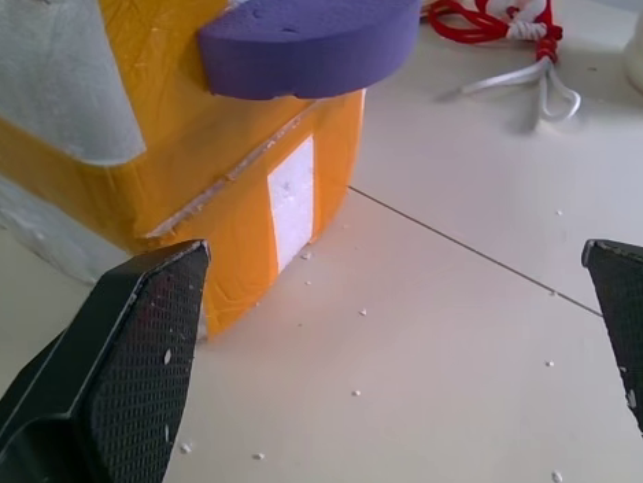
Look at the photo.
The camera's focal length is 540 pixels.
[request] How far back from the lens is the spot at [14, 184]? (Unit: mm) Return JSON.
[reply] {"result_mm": 235}
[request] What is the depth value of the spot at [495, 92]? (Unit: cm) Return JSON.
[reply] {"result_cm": 43.0}
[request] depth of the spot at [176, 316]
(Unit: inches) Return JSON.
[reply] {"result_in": 3.3}
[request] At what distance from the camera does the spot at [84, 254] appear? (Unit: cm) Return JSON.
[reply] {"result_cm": 25.3}
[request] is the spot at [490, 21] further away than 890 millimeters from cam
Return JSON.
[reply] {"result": false}
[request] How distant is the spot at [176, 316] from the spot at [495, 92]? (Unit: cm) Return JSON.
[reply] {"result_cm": 40.4}
